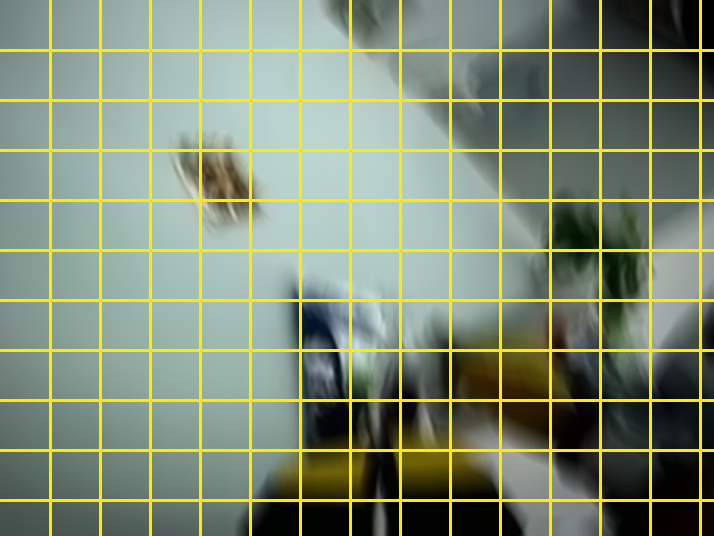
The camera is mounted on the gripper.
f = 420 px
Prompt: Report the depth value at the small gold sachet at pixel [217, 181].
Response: 30.4 centimeters

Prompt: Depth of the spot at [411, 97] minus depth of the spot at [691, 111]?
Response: -107.4 centimeters

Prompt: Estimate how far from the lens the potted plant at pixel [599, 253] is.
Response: 93.9 centimeters

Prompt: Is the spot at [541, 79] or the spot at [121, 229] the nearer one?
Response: The spot at [121, 229]

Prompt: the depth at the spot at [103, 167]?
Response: 22.5 centimeters

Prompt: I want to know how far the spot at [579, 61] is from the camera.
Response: 291.9 centimeters

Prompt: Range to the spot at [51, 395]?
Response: 14.4 centimeters

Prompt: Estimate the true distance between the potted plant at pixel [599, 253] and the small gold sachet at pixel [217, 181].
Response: 95.6 centimeters

